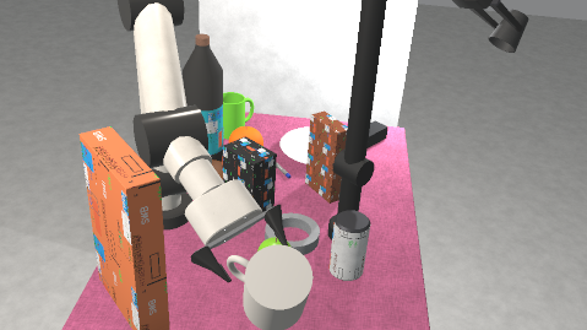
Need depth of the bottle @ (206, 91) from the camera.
Somewhere near 1.35 m.
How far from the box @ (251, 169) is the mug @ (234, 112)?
The distance is about 0.35 m.
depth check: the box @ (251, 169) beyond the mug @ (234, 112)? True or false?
False.
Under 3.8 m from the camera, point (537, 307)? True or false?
True.
